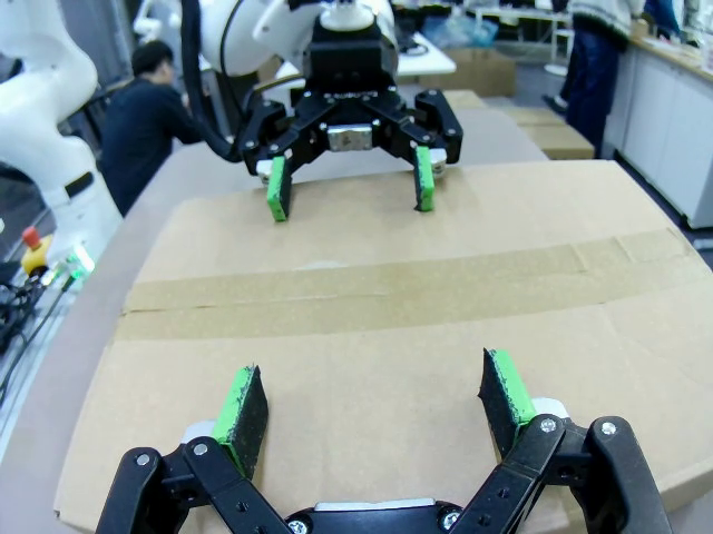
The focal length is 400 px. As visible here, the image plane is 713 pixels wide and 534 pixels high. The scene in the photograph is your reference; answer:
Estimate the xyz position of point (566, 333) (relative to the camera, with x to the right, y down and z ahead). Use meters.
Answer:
(0.091, 0.025, 0.161)

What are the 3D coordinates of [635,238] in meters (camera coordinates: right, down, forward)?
(0.165, -0.022, 0.202)

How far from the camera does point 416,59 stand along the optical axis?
1253 millimetres

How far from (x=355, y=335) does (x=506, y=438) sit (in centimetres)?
8.4

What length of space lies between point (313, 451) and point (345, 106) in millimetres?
224

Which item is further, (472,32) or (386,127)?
(472,32)

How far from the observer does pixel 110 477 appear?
4.83 inches

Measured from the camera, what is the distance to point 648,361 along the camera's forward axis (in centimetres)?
14.1

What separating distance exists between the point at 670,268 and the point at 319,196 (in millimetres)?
224

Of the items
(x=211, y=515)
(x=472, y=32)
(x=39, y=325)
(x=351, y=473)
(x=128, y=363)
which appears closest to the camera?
(x=211, y=515)

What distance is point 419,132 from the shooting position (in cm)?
25.1

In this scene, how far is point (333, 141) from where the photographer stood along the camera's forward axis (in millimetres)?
269

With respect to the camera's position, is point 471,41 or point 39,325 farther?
point 471,41

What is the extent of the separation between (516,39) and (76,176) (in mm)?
4819

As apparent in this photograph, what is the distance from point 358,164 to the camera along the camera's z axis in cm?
53.0

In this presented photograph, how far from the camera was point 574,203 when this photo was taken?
23.4cm

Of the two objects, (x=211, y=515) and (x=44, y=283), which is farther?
(x=44, y=283)

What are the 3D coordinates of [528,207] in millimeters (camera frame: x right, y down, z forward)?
(106, -43, 235)

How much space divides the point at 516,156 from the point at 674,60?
1637 mm

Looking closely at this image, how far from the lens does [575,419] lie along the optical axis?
129 mm

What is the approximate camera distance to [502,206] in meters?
0.238

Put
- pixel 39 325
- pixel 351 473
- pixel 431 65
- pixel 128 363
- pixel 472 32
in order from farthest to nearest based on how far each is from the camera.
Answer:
pixel 472 32, pixel 431 65, pixel 39 325, pixel 128 363, pixel 351 473

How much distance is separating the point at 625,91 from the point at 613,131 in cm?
27.5
